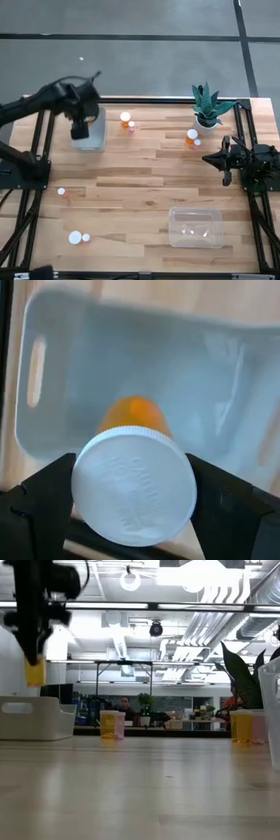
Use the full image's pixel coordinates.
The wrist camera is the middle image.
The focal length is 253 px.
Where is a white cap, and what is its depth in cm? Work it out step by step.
Position in the image: (132, 486)
Opposite edges: (71, 486), (195, 486)
Span in the image = 195 - 71 = 124 px
Actual span ~ 4.3 cm
Distance from the camera = focal length * actual span / span in the image = 253 * 4.3 / 124 = 8.8 cm
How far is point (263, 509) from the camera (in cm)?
6.2
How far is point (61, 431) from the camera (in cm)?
27.9
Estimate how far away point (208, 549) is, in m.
0.083
